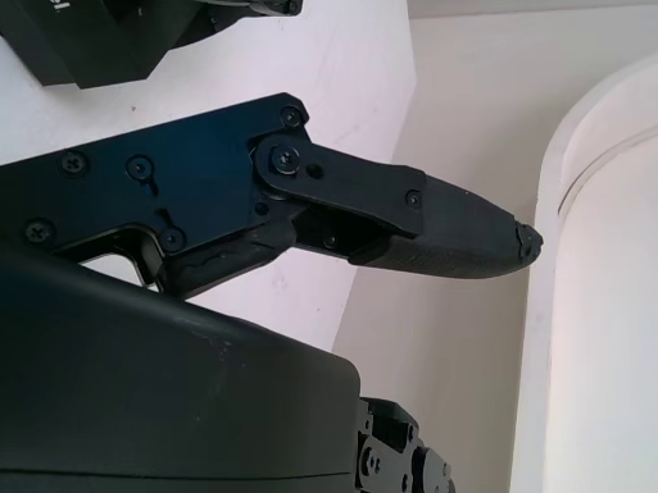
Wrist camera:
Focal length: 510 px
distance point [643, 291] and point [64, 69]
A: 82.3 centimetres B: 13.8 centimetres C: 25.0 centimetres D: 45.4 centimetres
A
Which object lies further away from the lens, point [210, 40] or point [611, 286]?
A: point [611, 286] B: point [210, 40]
A
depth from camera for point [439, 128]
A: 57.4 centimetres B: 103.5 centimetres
B
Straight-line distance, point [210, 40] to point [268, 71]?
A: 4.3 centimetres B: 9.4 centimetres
B
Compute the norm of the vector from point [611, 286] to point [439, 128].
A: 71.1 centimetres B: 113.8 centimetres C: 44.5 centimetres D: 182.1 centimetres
C
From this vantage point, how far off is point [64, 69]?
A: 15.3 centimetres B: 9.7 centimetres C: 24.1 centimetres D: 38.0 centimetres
C
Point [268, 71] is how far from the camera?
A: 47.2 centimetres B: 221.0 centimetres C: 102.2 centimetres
A
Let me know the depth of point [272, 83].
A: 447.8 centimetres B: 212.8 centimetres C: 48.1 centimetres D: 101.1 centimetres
C
